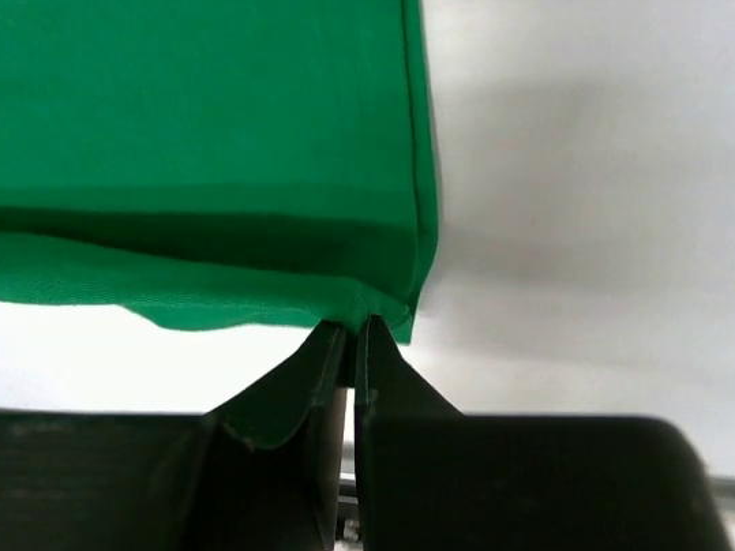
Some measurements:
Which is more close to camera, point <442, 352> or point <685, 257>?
point <685, 257>
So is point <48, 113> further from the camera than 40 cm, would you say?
no
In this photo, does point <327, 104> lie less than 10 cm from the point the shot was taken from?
no
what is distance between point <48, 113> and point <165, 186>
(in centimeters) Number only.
4.3
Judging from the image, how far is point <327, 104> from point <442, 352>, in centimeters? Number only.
11.3
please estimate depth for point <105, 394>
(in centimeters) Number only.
30.6
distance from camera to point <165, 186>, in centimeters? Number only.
18.3
